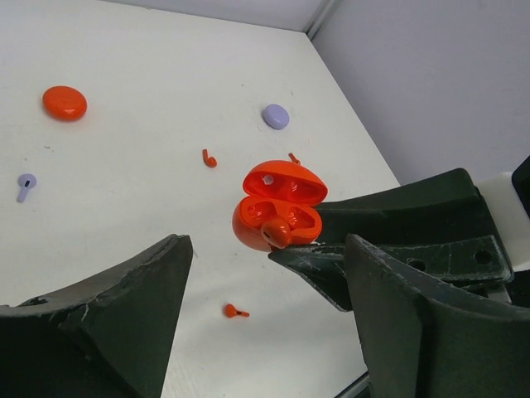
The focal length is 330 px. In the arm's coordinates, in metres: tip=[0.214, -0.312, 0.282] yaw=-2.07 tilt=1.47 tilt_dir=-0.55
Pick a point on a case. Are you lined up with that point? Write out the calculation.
Case: at (277, 207)
Going straight down, the gripper lands at: (147, 338)
Error right in the picture: about 0.010 m
Error up in the picture: about 0.025 m
Picture right, in the arm's axes = (cos(yaw), sin(yaw)) = (cos(-2.07), sin(-2.07)) = (-0.479, -0.878)
Picture up, in the arm's axes = (-sin(yaw), cos(yaw)) = (0.878, -0.479)
Move = error right * picture right + error up * picture up = 0.010 * (-0.479, -0.878) + 0.025 * (0.878, -0.479) = (0.017, -0.021) m
Target = tip + move = (0.214, -0.312) + (0.017, -0.021) = (0.231, -0.333) m
Length of the move = sqrt(0.017^2 + (-0.021)^2) = 0.027 m
Lined up (within 0.02 m)? 0.027 >= 0.02, so no
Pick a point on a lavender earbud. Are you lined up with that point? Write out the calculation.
Lavender earbud: at (26, 186)
Going straight down, the gripper lands at: (147, 338)
Error right in the picture: about -0.161 m
Error up in the picture: about 0.139 m
Picture right, in the arm's axes = (cos(yaw), sin(yaw)) = (cos(-2.07), sin(-2.07)) = (-0.479, -0.878)
Picture up, in the arm's axes = (-sin(yaw), cos(yaw)) = (0.878, -0.479)
Move = error right * picture right + error up * picture up = -0.161 * (-0.479, -0.878) + 0.139 * (0.878, -0.479) = (0.199, 0.075) m
Target = tip + move = (0.214, -0.312) + (0.199, 0.075) = (0.413, -0.237) m
Length of the move = sqrt(0.199^2 + 0.075^2) = 0.213 m
Lined up (within 0.02 m)? 0.213 >= 0.02, so no
